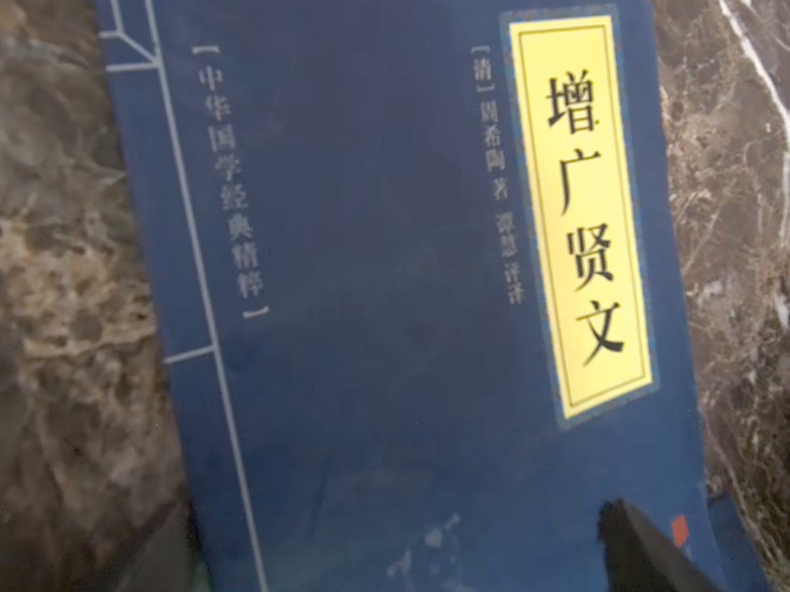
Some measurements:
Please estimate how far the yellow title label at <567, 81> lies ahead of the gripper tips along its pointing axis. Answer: 2.8 in or so.
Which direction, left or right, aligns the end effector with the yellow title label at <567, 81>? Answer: I'd say right.
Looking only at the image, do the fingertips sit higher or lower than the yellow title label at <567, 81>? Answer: In the image, the fingertips appear lower than the yellow title label at <567, 81>.
